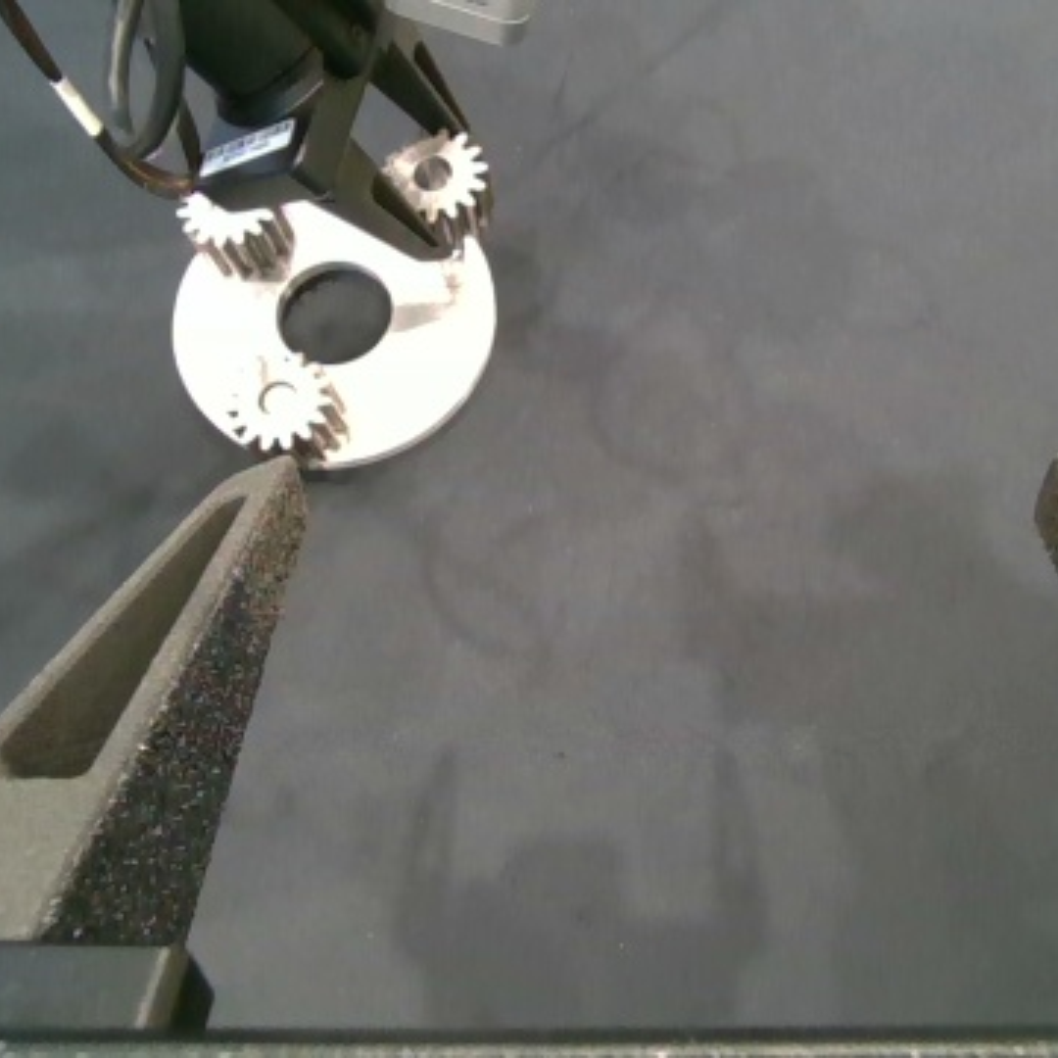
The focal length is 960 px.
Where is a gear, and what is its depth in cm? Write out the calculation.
Position in the image: (248, 239)
Opposite edges: (183, 228), (289, 252)
Span in pixels = sqrt((289 - 183)**2 + (252 - 228)**2) = 109 px
Physical span ~ 4.6 cm
Depth = focal length * physical span / span in pixels = 960 * 4.6 / 109 = 40.5 cm
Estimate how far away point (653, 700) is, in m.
0.37
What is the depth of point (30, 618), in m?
0.38
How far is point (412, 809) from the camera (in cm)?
35.8
